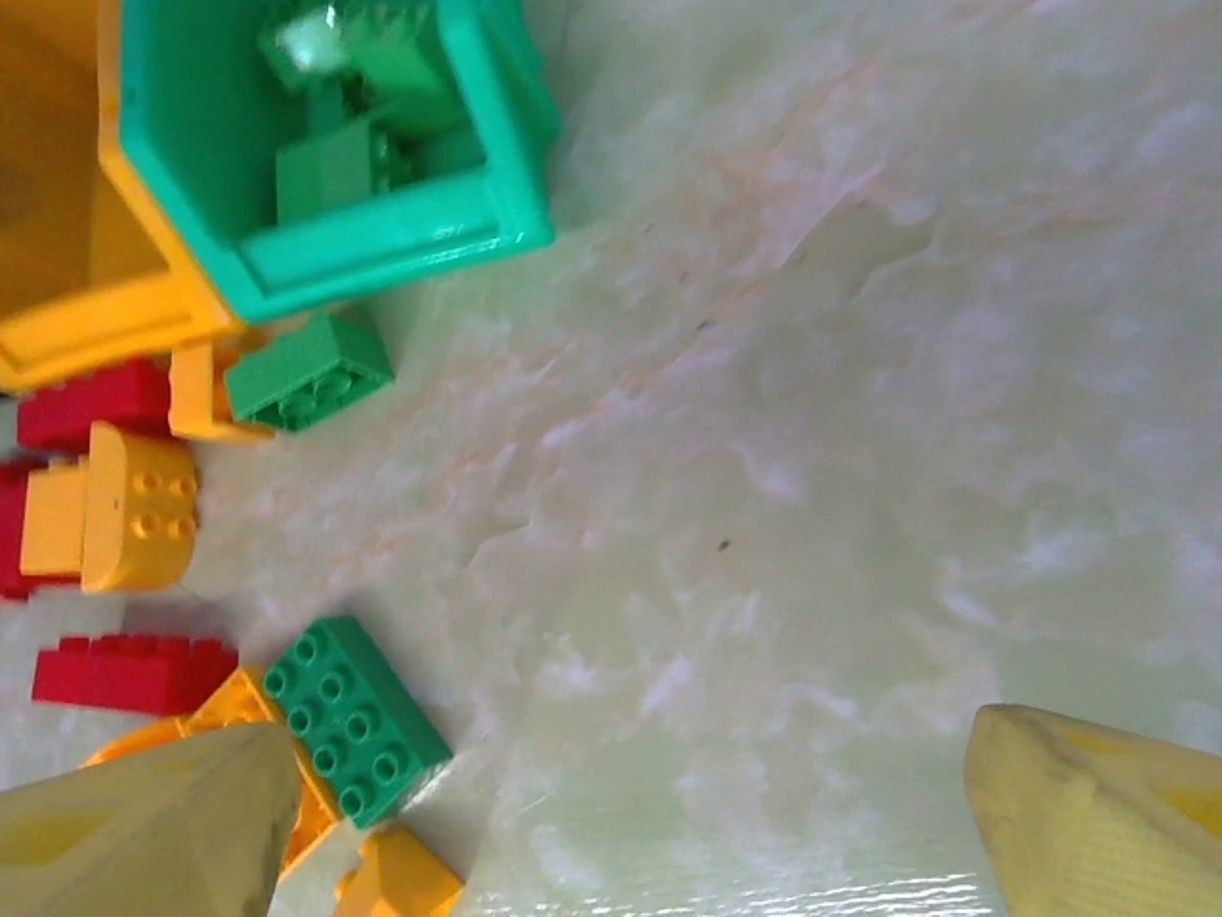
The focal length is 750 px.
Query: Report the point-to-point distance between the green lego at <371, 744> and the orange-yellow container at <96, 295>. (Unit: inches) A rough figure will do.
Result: About 8 in, straight-line.
